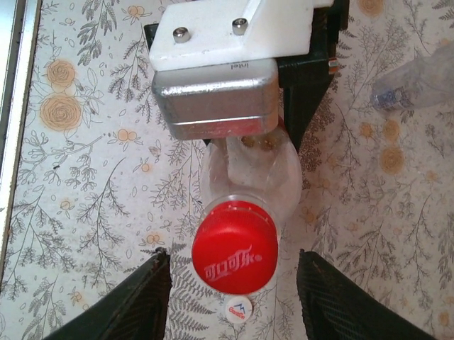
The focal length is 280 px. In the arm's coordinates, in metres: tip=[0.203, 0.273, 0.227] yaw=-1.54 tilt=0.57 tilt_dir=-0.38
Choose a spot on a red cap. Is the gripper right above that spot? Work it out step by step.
Red cap: pixel (235, 242)
Going straight down, the gripper lands at: (233, 264)
Gap right in the image ≈ -0.001 m
Gap up in the image ≈ 0.009 m
Image right, in the arm's axes = (cos(yaw), sin(yaw)) = (cos(-1.54), sin(-1.54)) = (0.031, -1.000)
Image up, in the arm's axes = (-sin(yaw), cos(yaw)) = (1.000, 0.031)
Move = gap right × image right + gap up × image up = -0.001 × (0.031, -1.000) + 0.009 × (1.000, 0.031) = (0.009, 0.001) m
Goal = tip + move = (0.203, 0.273) + (0.009, 0.001) = (0.212, 0.274) m
Distance to move = √(0.009² + 0.001²) = 0.009 m
Lined up (within 0.02 m)? 0.009 < 0.02, so yes
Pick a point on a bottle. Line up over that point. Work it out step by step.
Bottle: pixel (420, 84)
Going straight down, the gripper lands at: (233, 264)
Gap right in the image ≈ 0.243 m
Gap up in the image ≈ 0.133 m
Image right, in the arm's axes = (cos(yaw), sin(yaw)) = (cos(-1.54), sin(-1.54)) = (0.031, -1.000)
Image up, in the arm's axes = (-sin(yaw), cos(yaw)) = (1.000, 0.031)
Move = gap right × image right + gap up × image up = 0.243 × (0.031, -1.000) + 0.133 × (1.000, 0.031) = (0.141, -0.239) m
Goal = tip + move = (0.203, 0.273) + (0.141, -0.239) = (0.344, 0.034) m
Distance to move = √(0.141² + (-0.239)²) = 0.277 m
Lined up to begin with (within 0.02 m)? 0.277 ≥ 0.02, so no
